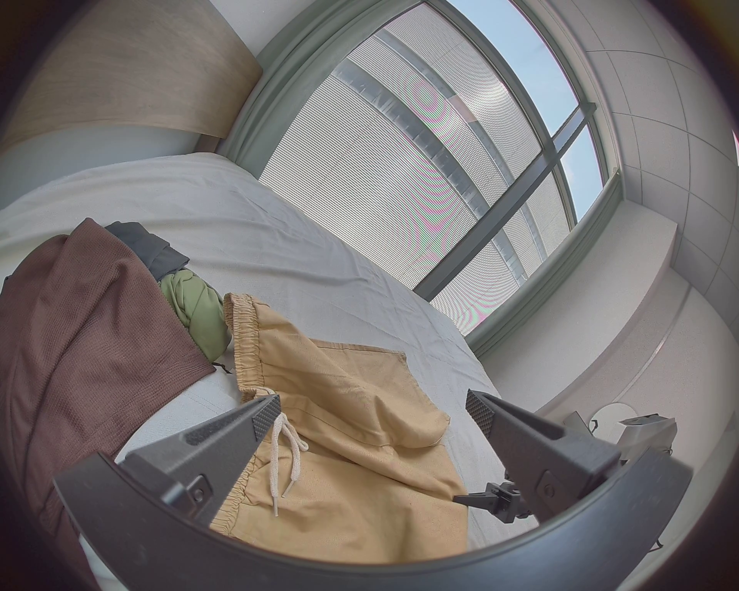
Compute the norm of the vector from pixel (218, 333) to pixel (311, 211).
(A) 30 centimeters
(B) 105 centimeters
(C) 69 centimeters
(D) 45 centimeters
B
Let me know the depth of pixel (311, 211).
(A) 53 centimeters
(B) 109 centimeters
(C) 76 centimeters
B
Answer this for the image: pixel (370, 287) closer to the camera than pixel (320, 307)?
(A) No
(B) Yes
A
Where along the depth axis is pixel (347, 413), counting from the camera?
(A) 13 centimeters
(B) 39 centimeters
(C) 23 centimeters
C
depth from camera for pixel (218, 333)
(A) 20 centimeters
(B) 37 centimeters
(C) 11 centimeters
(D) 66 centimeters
A
